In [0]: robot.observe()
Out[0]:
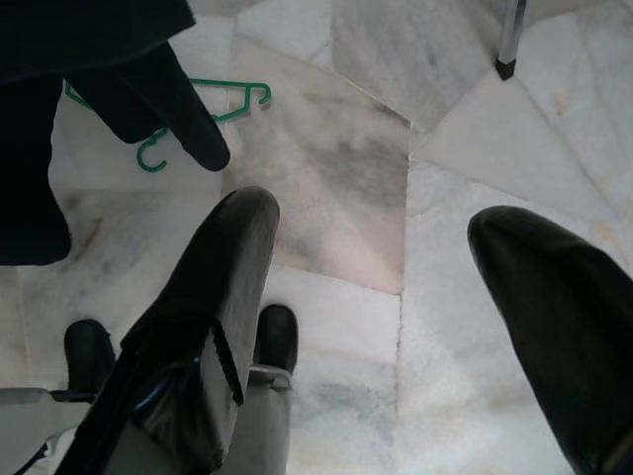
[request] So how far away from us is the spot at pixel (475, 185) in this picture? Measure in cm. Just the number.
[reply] 67
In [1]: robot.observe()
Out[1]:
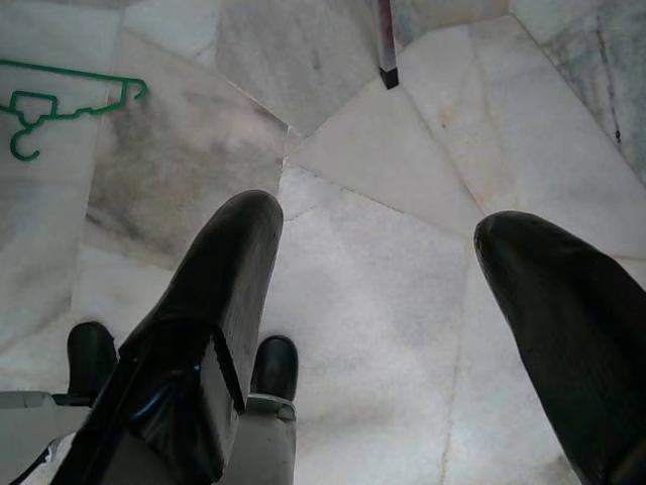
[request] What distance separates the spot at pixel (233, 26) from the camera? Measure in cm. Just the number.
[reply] 69
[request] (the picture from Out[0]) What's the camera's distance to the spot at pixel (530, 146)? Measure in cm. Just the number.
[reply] 68
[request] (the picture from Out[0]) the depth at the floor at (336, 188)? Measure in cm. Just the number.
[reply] 66
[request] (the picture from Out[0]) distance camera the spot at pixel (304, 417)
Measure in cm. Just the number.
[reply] 63
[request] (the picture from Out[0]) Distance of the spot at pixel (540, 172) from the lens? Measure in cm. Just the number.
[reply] 68
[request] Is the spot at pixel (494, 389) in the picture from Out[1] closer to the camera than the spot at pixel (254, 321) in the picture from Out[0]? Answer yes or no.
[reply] no
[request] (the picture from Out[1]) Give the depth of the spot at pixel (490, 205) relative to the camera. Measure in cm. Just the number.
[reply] 68
